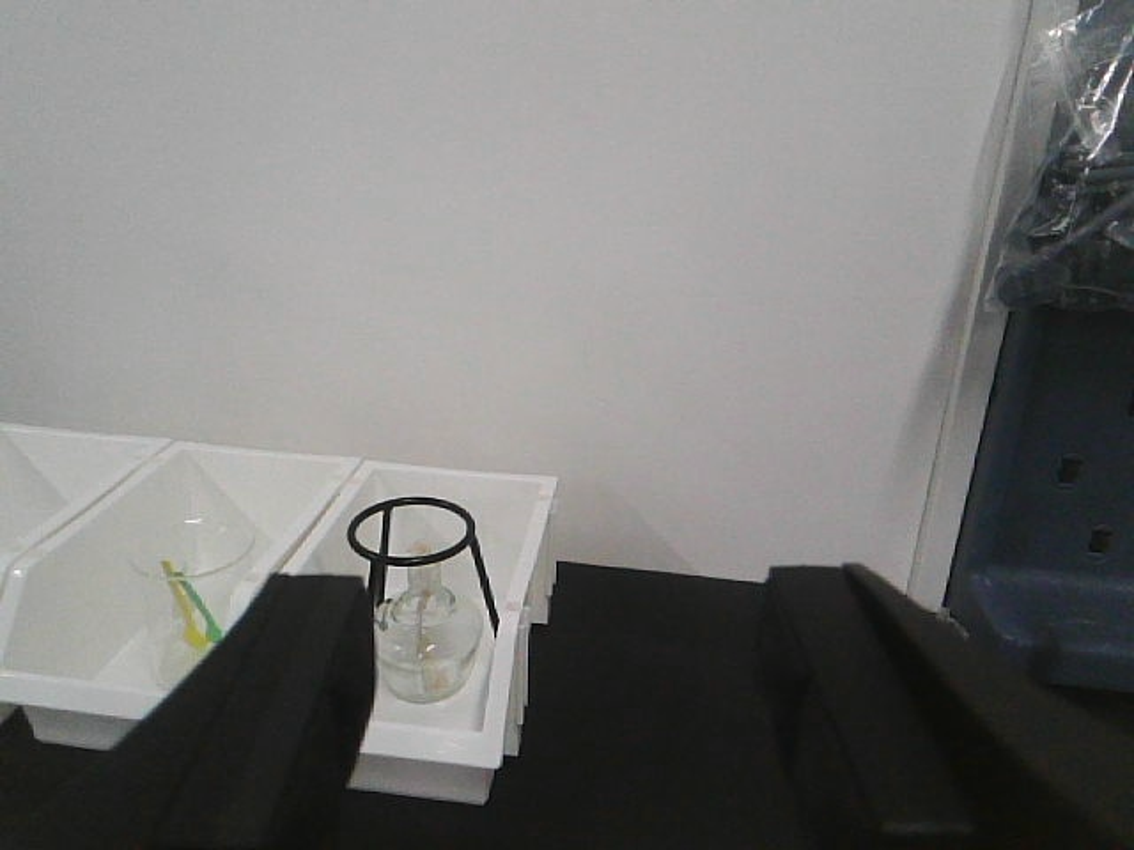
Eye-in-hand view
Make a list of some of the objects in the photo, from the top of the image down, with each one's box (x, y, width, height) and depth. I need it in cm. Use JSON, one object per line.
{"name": "clear plastic bag", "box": [990, 0, 144, 310], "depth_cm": 53.9}
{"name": "dark blue plastic bin", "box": [946, 310, 188, 381], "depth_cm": 67.7}
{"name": "white plastic bin", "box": [0, 443, 360, 306], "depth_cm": 58.2}
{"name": "white plastic bin", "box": [284, 462, 272, 342], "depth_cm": 48.3}
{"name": "black ring stand", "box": [347, 496, 151, 138], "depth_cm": 53.3}
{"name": "yellow plastic stick", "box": [161, 560, 48, 90], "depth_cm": 60.9}
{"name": "clear glass flask", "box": [376, 563, 106, 140], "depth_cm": 58.2}

